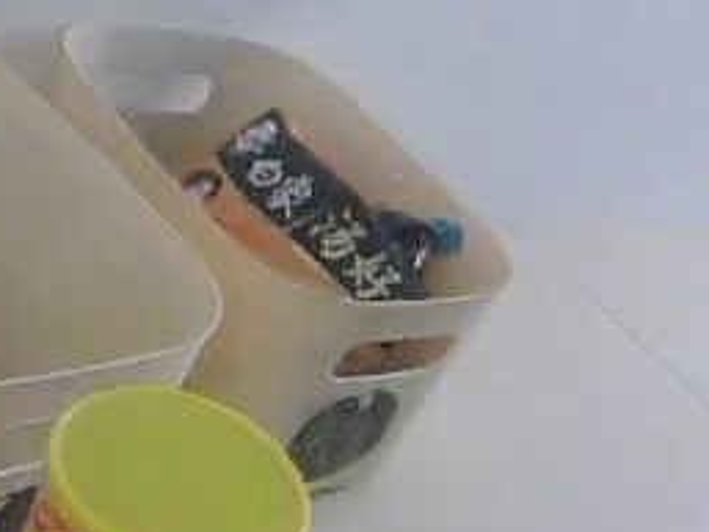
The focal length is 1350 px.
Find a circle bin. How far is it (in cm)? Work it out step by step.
Position in the image: (271, 362)
Edges: (63, 51), (428, 388)
Apparent size = √((428 - 63)² + (388 - 51)²) = 497 px
Real size ≈ 24.5 cm
Depth = focal length · real size / apparent size = 1350 · 24.5 / 497 = 66.5 cm
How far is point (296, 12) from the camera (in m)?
0.792
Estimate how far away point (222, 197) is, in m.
0.702
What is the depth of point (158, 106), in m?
0.781
